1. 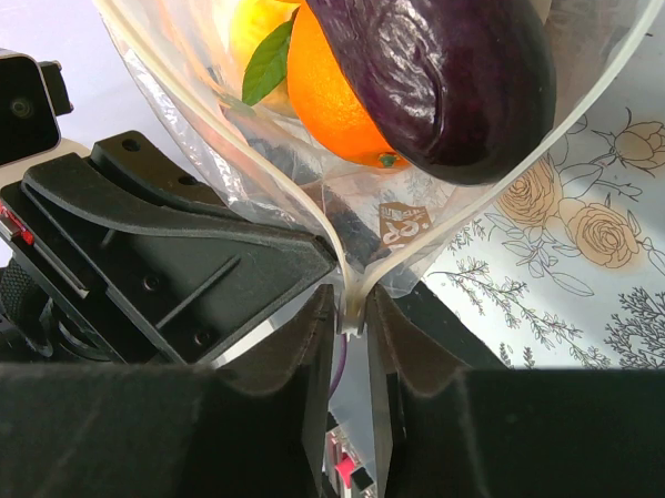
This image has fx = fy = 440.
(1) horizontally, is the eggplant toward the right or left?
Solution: right
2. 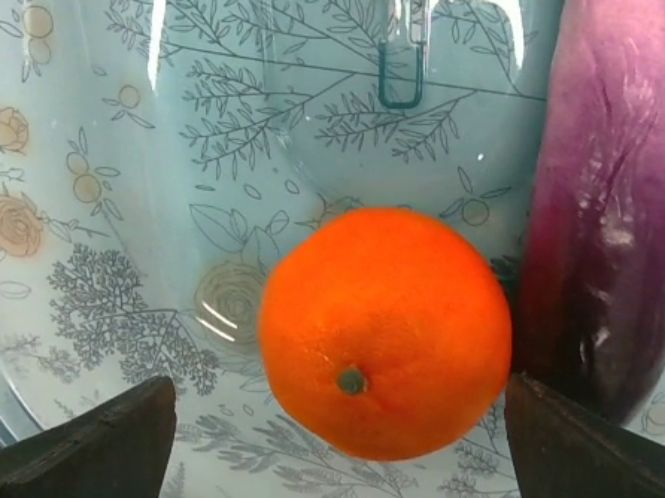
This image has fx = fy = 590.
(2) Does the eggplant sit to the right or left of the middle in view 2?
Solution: right
